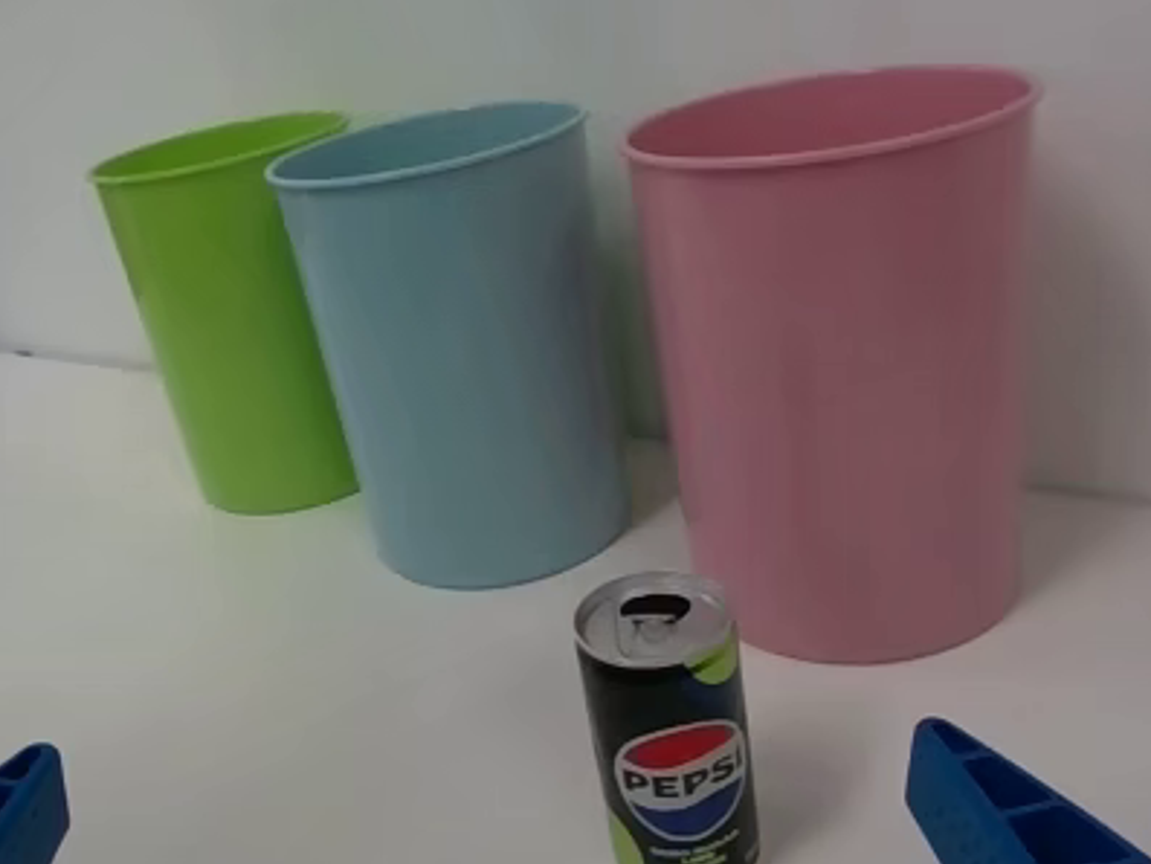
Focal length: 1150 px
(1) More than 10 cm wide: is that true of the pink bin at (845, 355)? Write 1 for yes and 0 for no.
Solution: 1
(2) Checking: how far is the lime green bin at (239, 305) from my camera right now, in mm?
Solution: Approximately 663 mm.
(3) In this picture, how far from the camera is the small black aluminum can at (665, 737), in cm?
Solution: 35.7 cm from the camera.
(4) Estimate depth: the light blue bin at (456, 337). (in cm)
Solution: Depth: 54.0 cm.
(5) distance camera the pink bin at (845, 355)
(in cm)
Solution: It's about 42.6 cm away.
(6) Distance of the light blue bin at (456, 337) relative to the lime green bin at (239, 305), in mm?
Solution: 180 mm
